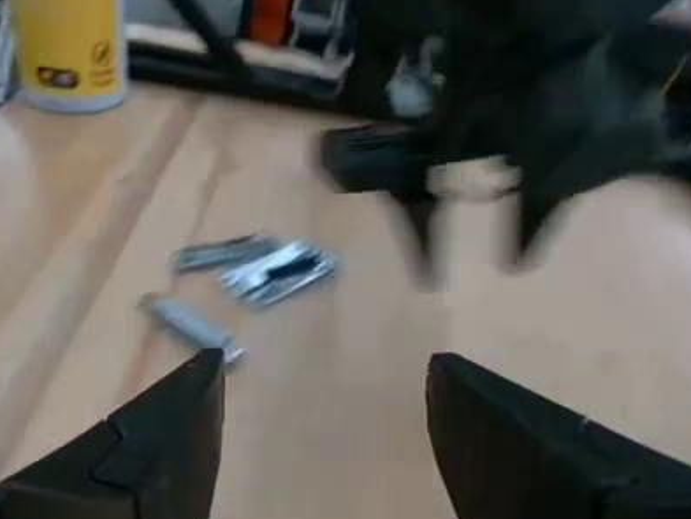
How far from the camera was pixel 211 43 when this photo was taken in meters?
0.596

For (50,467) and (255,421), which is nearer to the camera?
(50,467)

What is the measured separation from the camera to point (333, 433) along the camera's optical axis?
0.312 m

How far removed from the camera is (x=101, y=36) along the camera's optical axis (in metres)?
0.499

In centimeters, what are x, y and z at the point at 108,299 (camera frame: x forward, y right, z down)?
(34.9, -15.4, 2.6)

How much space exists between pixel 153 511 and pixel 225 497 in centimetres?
22.8

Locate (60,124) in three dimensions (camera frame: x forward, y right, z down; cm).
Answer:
(50.9, -27.1, -12.9)

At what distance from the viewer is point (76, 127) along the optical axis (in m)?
0.509

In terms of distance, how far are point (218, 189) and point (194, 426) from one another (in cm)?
42.0

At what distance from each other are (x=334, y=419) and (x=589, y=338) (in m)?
0.212

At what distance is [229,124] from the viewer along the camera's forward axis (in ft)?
1.891

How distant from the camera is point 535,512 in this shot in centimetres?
7.2

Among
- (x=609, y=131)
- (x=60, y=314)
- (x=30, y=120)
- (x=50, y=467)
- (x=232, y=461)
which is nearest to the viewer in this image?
(x=50, y=467)

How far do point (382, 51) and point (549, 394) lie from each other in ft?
1.302

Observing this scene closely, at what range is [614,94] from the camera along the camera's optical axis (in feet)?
0.782

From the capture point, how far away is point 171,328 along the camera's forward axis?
1.126 ft

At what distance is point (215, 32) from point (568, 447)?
60.7 cm

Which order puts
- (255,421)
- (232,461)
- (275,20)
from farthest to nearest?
1. (275,20)
2. (255,421)
3. (232,461)

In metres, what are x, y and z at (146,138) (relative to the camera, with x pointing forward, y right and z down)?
(0.519, -0.189, -0.115)

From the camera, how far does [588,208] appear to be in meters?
0.592

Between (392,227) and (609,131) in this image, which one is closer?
(609,131)

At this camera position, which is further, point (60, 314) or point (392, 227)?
point (392, 227)

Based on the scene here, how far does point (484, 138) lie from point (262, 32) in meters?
2.473
